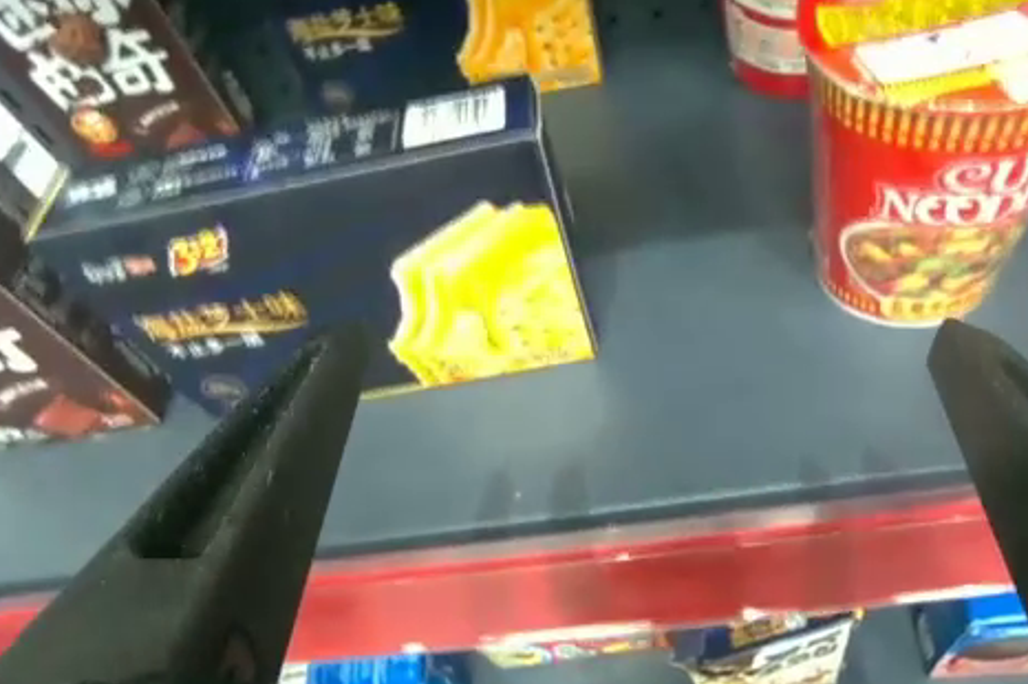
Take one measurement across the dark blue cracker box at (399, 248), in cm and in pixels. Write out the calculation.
True span: about 16.2 cm
Endpoints: (93, 308), (569, 215)
Span in the image = sqrt((569 - 93)^2 + (308 - 215)^2) = 485 px
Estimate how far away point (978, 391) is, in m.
0.11
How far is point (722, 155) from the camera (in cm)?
34.0
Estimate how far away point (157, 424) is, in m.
0.30
